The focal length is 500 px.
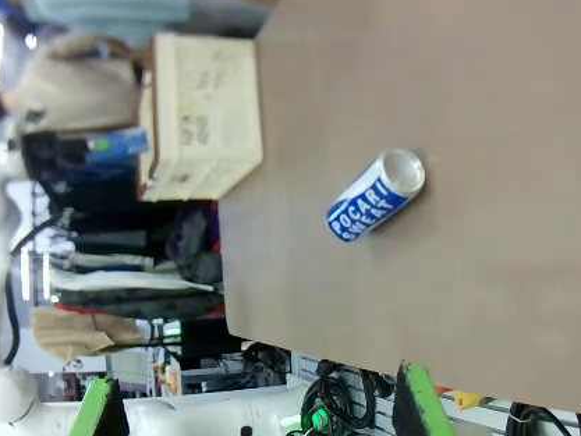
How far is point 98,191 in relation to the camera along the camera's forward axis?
199.6 cm

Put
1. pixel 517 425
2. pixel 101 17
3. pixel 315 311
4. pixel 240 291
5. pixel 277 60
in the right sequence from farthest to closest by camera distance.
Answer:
pixel 101 17 > pixel 240 291 > pixel 277 60 > pixel 315 311 > pixel 517 425

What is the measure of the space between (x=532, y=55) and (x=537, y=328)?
0.210m

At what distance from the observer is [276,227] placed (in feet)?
2.969

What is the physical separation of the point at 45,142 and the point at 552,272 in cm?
95.4

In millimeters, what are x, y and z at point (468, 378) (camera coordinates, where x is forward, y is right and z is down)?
(430, 165, 145)

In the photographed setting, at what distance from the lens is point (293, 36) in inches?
31.55

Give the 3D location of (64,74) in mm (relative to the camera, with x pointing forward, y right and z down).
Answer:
(2350, -1146, -744)

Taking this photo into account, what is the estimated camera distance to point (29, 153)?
3.050ft

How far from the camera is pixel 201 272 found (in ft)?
6.608

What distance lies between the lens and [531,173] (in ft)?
1.194

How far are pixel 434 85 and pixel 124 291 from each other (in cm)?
168.5

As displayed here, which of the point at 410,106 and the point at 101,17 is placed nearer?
the point at 410,106

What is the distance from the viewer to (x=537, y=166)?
0.358m

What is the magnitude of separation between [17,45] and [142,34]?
2.835m

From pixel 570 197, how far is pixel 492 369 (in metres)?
0.164

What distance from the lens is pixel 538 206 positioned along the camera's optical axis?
1.177 feet

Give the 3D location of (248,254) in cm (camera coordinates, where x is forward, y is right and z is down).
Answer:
(106.7, -8.8, 7.7)

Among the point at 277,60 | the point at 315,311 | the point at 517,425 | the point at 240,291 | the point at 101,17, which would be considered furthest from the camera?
the point at 101,17

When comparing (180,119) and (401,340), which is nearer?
(401,340)

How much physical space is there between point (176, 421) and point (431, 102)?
29.69 inches

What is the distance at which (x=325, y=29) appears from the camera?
0.690 metres

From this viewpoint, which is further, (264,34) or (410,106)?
(264,34)
